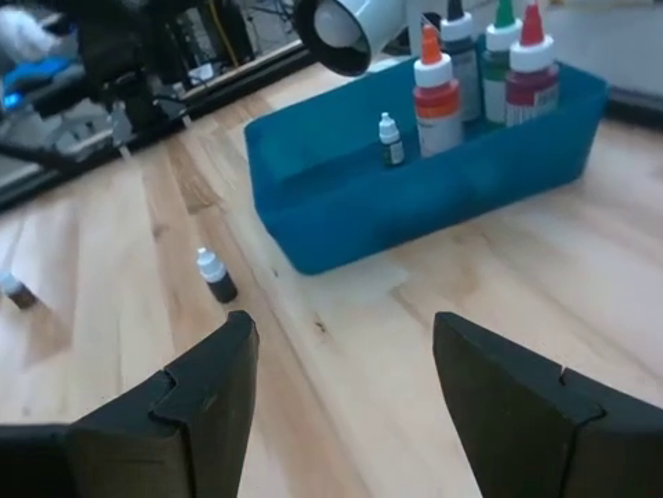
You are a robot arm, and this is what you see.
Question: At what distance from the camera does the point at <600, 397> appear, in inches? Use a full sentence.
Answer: The point at <600, 397> lies at roughly 2.6 inches from the camera.

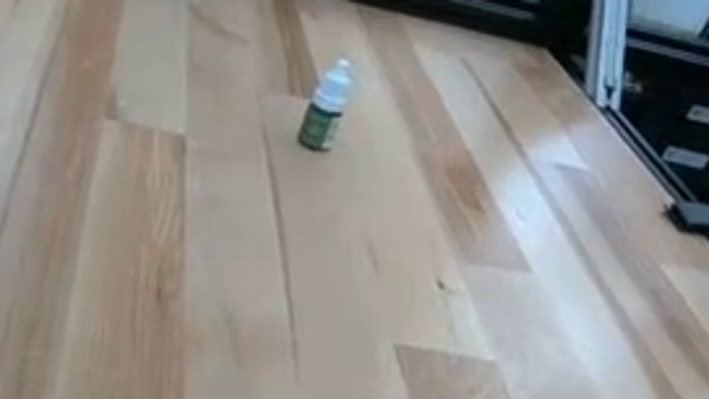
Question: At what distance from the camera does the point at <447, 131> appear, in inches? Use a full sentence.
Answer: The point at <447, 131> lies at roughly 22.1 inches from the camera.

